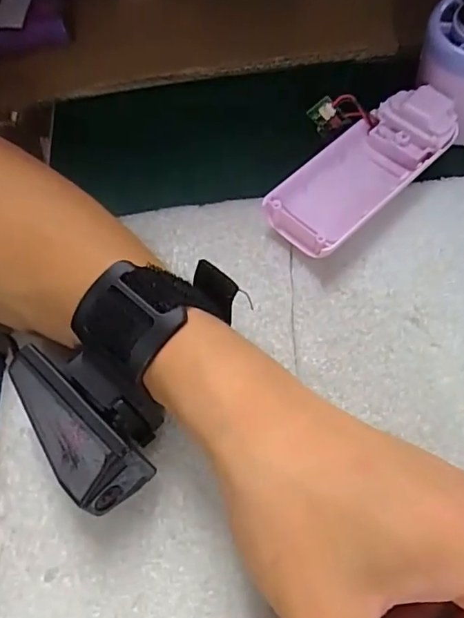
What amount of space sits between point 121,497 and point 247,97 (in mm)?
265

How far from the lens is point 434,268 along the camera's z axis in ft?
0.785

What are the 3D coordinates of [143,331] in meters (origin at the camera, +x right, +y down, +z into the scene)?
(-0.030, 0.008, 0.174)

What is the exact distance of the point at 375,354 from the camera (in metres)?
0.225

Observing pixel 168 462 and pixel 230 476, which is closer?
pixel 230 476

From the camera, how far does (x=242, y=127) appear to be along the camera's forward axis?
374 millimetres

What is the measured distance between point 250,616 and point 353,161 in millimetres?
217

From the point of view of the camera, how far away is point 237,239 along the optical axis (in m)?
0.262

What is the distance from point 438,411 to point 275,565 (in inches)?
4.24

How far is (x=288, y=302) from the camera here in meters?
0.242

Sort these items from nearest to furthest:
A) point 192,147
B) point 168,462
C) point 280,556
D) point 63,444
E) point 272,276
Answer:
point 280,556 → point 63,444 → point 168,462 → point 272,276 → point 192,147

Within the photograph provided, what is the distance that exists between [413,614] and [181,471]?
0.103 meters

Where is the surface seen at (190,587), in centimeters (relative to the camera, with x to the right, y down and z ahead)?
(-1.6, 10.7, 18.9)

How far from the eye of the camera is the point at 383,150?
0.269 metres

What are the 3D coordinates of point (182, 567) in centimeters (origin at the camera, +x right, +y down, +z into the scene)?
(-1.9, 10.1, 19.2)

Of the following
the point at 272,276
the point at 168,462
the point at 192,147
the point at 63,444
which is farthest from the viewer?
the point at 192,147

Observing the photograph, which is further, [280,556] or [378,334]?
[378,334]

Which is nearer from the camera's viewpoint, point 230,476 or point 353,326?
point 230,476

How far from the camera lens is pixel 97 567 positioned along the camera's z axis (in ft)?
0.640

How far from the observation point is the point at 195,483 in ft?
0.680

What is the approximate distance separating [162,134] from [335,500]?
0.304 m

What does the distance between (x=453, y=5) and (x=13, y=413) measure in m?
0.289

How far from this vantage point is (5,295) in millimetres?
217
